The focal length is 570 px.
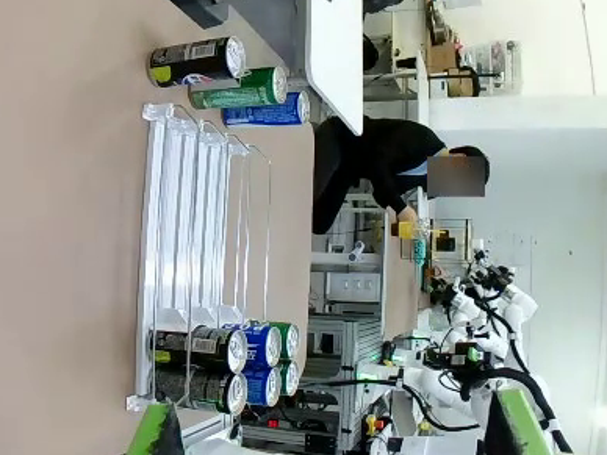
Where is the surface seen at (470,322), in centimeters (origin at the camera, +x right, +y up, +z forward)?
(38.1, -21.8, 124.9)

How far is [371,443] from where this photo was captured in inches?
108.37

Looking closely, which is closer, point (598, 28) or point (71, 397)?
point (71, 397)

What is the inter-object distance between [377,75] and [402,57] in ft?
1.040

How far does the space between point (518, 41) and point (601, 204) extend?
5.665 feet

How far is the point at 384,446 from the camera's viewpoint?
2.819 meters

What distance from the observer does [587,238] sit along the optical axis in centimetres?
488.6

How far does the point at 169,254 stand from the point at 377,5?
10.909 feet

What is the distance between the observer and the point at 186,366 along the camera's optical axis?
65.8 centimetres

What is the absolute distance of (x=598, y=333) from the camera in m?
4.786

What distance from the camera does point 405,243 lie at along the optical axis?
273.1 centimetres

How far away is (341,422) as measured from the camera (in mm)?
2643

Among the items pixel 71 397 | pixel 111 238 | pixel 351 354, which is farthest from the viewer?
pixel 351 354

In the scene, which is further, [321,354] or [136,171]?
[321,354]

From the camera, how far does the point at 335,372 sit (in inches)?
108.75

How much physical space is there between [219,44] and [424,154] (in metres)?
2.181

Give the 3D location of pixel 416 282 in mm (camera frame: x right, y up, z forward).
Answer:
(608, -293, 2991)

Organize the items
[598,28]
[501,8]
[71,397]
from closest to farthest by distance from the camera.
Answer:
[71,397] < [598,28] < [501,8]

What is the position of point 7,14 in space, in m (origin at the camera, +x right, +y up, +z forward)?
(-0.274, 0.197, 0.449)

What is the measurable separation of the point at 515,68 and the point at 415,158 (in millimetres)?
2900

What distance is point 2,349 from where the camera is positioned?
1.506 ft

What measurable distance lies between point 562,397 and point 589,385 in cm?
28.5

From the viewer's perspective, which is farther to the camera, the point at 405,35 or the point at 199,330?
the point at 405,35
